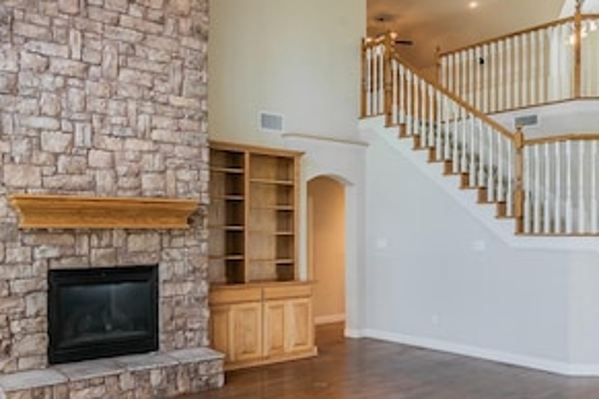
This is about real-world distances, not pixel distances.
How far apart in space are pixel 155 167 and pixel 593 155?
14.3 feet

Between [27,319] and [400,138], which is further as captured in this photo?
[400,138]

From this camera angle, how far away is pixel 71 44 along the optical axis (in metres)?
5.24

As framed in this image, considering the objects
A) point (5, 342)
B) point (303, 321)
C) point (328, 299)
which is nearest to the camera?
point (5, 342)

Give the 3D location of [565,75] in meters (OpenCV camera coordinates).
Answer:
(3.72, -1.72, 8.21)

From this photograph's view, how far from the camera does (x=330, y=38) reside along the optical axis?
8.12m

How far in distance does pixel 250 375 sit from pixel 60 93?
3.14 m

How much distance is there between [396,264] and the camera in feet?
24.9

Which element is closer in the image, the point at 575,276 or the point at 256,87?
the point at 575,276

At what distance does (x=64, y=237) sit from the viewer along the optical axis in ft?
16.8

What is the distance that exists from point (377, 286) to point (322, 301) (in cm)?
178

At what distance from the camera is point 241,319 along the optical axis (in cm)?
633

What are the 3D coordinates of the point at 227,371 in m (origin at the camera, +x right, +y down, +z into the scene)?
(-0.74, 1.80, 6.10)

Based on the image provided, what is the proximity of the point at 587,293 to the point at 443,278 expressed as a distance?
1706 millimetres

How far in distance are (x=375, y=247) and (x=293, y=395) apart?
10.5 feet

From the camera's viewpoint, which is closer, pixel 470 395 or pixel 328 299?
pixel 470 395

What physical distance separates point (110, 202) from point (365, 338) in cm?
406

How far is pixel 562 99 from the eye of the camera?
790cm

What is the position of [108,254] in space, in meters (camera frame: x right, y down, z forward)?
(-1.68, 0.50, 5.32)

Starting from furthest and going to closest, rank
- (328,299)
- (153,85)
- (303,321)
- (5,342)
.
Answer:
(328,299) → (303,321) → (153,85) → (5,342)

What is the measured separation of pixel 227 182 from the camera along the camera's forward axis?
22.7 feet

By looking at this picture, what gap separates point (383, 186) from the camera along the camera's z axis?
7.85 m

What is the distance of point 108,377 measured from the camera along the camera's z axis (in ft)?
15.8
